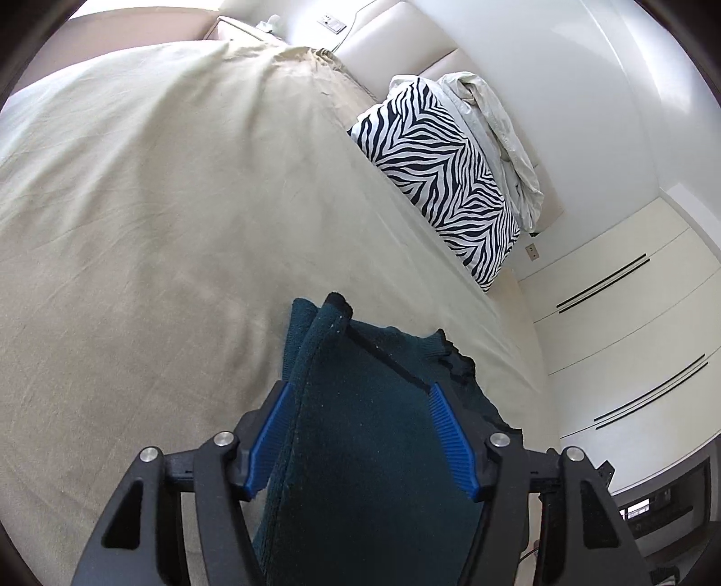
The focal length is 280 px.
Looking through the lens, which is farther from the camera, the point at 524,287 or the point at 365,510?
the point at 524,287

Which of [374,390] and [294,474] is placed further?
[374,390]

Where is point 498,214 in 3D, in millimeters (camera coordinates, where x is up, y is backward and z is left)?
(281, -695, -394)

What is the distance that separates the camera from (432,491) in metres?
0.211

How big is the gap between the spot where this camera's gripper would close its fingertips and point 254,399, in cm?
7.0

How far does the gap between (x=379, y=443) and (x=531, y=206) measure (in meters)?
0.956

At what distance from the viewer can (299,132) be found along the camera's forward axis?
354 mm

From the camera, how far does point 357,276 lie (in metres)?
0.293

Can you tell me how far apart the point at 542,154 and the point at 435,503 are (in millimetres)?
2109

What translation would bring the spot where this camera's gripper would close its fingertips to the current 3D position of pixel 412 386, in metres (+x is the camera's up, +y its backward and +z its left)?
(-0.038, -0.134, -0.051)

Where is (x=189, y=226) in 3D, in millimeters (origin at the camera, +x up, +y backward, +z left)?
(59, -161, 119)

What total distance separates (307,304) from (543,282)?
8.329 ft

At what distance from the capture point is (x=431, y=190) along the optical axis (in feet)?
2.003

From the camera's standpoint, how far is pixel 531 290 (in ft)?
7.105

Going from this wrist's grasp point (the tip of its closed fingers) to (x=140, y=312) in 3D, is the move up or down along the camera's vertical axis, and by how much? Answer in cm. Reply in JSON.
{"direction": "up", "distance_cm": 3.4}

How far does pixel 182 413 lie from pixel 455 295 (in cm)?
49.0

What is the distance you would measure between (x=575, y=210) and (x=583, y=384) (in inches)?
53.67

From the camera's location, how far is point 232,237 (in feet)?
0.621

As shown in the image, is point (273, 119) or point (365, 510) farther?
point (273, 119)

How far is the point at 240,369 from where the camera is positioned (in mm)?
155

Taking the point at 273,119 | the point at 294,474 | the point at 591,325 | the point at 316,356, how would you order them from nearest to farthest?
the point at 294,474, the point at 316,356, the point at 273,119, the point at 591,325

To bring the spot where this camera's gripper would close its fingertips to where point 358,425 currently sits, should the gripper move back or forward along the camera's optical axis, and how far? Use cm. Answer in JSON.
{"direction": "forward", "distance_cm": 6.3}

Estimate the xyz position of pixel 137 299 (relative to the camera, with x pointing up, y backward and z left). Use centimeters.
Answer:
(0.7, -11.6, 12.3)

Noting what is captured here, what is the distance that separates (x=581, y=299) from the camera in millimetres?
1736

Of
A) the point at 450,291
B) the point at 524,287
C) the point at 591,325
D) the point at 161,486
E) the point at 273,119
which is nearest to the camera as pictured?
the point at 161,486

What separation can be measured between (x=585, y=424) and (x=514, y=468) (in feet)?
6.626

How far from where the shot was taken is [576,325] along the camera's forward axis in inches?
66.36
